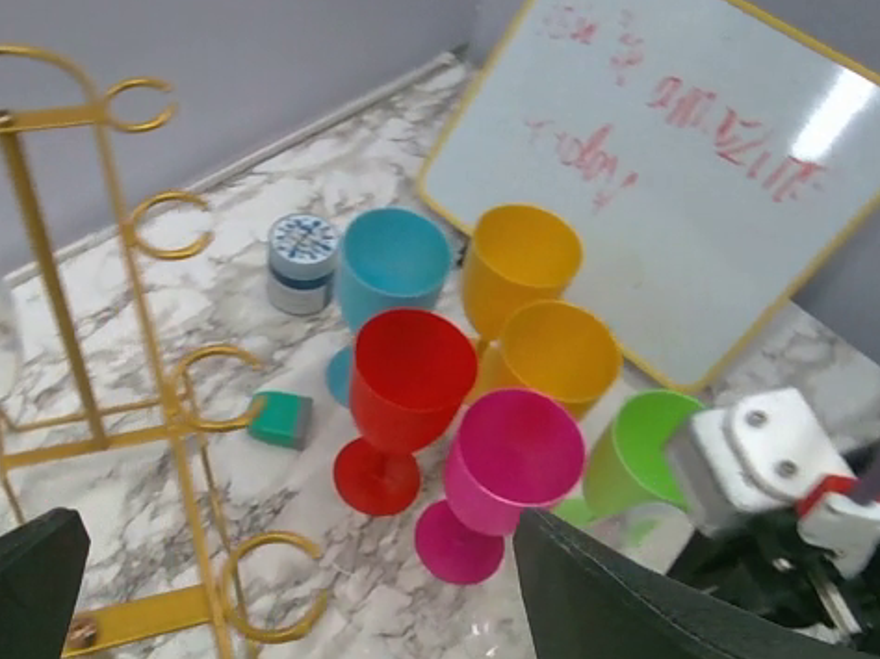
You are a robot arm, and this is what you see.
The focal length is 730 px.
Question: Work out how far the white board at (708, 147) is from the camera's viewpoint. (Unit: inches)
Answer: about 24.4 inches

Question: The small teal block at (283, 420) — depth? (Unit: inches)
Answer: about 24.1 inches

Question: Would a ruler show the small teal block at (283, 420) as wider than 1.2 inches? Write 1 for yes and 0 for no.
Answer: 1

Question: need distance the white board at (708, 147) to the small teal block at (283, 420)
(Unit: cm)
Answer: about 43.4 centimeters

